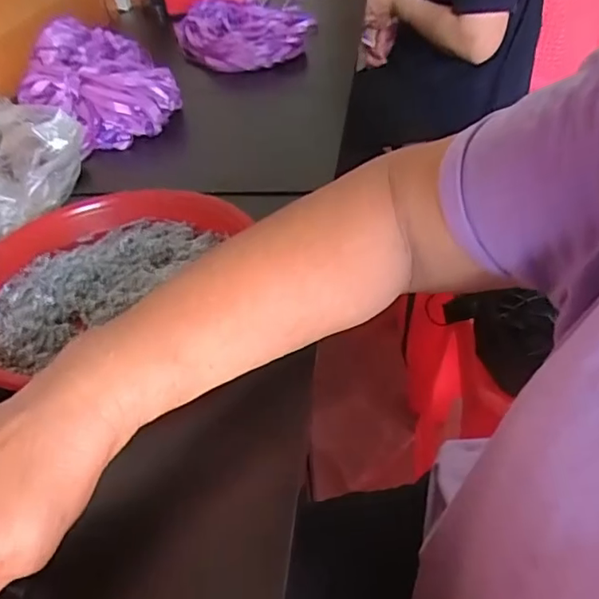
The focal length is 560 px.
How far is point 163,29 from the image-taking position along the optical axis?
1069 millimetres

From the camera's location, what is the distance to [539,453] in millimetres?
247

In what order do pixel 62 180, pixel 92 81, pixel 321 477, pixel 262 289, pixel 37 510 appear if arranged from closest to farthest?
pixel 37 510
pixel 262 289
pixel 62 180
pixel 92 81
pixel 321 477

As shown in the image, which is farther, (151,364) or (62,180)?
(62,180)

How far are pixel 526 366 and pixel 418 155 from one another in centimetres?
46.2

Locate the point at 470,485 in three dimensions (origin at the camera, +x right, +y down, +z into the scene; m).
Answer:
(0.103, 0.112, 0.328)

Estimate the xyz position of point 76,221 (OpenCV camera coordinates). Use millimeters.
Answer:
(-204, -70, 515)

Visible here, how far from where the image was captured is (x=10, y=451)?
0.780 ft

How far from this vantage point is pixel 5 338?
1.308ft

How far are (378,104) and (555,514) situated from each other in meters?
1.060

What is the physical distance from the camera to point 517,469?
263 millimetres

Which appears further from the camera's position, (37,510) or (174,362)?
(174,362)

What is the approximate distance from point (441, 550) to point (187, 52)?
825 mm

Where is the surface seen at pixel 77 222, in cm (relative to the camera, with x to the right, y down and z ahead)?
(-20.3, -6.9, 51.5)

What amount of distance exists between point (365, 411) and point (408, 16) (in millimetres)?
791

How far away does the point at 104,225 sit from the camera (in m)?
0.526

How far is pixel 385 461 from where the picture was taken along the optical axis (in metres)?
1.166

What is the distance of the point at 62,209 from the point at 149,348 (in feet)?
0.962

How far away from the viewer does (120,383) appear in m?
0.264

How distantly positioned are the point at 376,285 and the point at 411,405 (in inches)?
35.99

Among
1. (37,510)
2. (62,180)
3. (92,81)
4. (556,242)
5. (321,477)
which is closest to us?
(37,510)

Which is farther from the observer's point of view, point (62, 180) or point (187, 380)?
point (62, 180)

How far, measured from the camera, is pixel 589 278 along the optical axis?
27.1 centimetres
